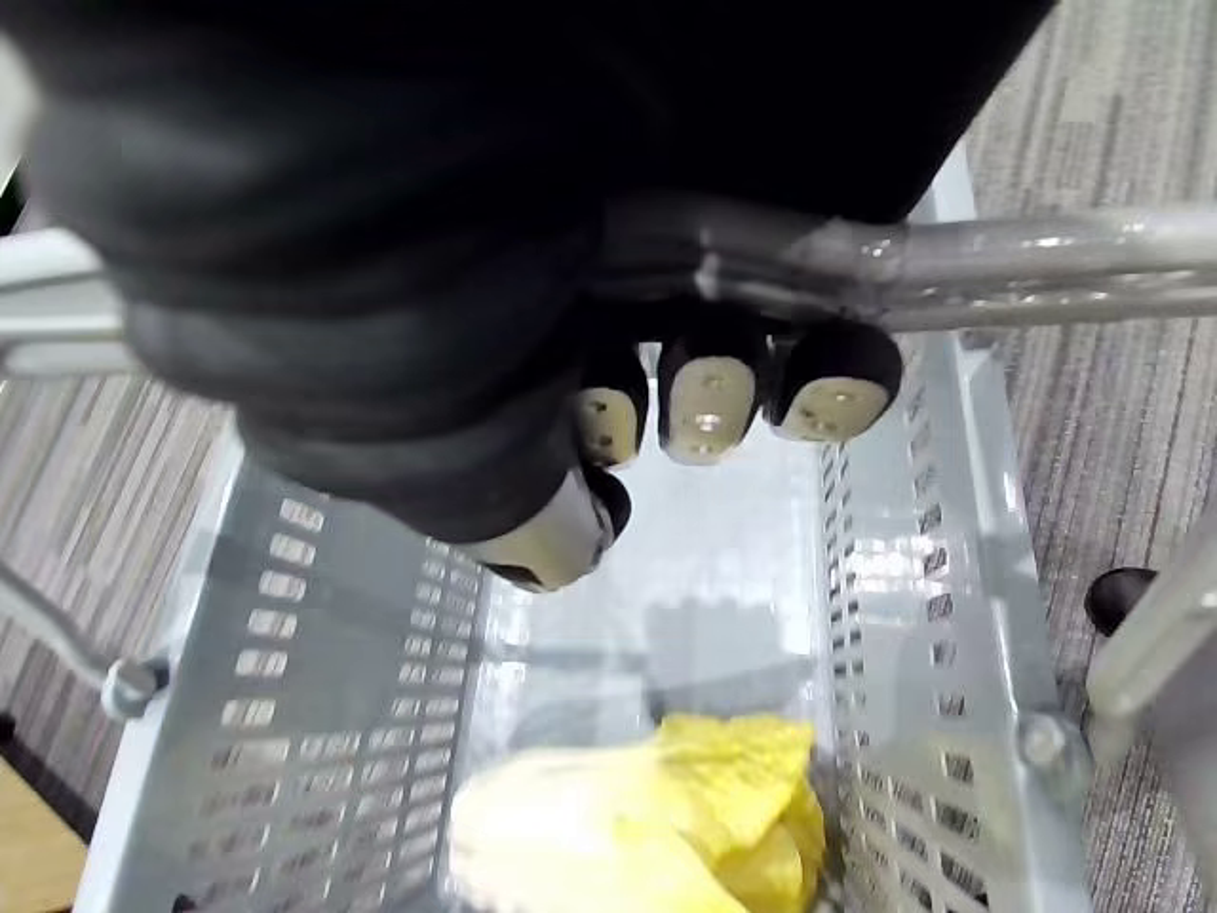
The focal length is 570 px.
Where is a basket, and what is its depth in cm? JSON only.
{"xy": [715, 609], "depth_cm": 34.3}
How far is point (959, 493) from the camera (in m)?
0.156
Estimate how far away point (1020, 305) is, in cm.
7.2
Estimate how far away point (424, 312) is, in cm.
5.0
